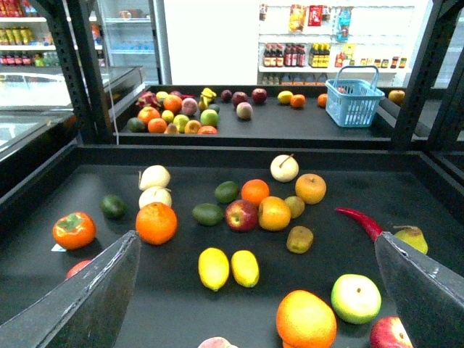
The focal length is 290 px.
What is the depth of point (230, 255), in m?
0.659
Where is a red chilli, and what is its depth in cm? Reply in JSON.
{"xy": [360, 220], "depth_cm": 73.9}
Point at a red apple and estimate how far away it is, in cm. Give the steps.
Position in the image: (241, 214)
Edge pixels: (225, 215), (257, 215)
Apparent span = 257 − 225 = 32 px
Actual span ≈ 7.8 cm
Depth = focal length × actual span ÷ apparent span = 290 × 7.8 ÷ 32 = 70.7 cm
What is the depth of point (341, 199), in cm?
83.9
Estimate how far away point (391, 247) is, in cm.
9.2
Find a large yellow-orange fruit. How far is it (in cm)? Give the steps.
Position in the image: (306, 319)
Edge pixels: (275, 319), (336, 319)
Apparent span = 336 − 275 = 61 px
Actual span ≈ 9.5 cm
Depth = focal length × actual span ÷ apparent span = 290 × 9.5 ÷ 61 = 45.2 cm
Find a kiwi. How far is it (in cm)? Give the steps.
Position in the image: (299, 238)
Edge pixels: (295, 253), (304, 227)
Apparent span = √((304 − 295)² + (253 − 227)²) = 28 px
Actual span ≈ 6.4 cm
Depth = focal length × actual span ÷ apparent span = 290 × 6.4 ÷ 28 = 66.3 cm
